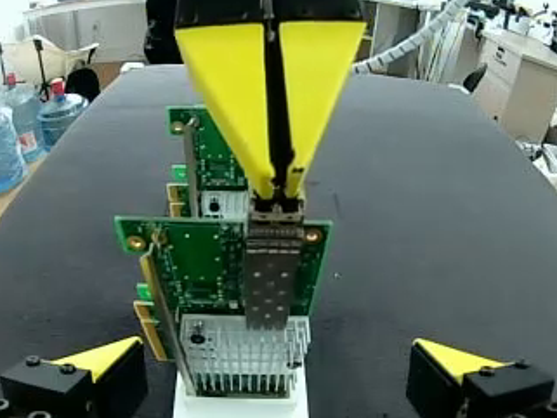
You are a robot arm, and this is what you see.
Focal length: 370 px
(1) Which object, the module at 269,273 or pixel 198,170, has more distance to the camera?
Solution: pixel 198,170
(2) What's farther from the viewpoint: pixel 226,52 or pixel 200,290?
Solution: pixel 200,290
(3) Could you estimate how much farther pixel 448,56 is from the camera than pixel 66,165? Report lengths in inches. Leave out the unit.
Solution: 66.8
(4) ok so pixel 184,6 and pixel 507,346, which one is further away from the camera in this shot
Solution: pixel 507,346
(5) How much distance lies between the module at 269,273 and pixel 198,170, point to point? Report lengths in inches. Leave out the unit.
Solution: 3.6
(6) How far off is pixel 184,6 from pixel 200,290? Report lengths in inches. Leave out the unit.
Solution: 3.7
(7) how far away is pixel 507,346 from pixel 448,56
Report lengths in inches. Leave out the unit.
Solution: 92.5
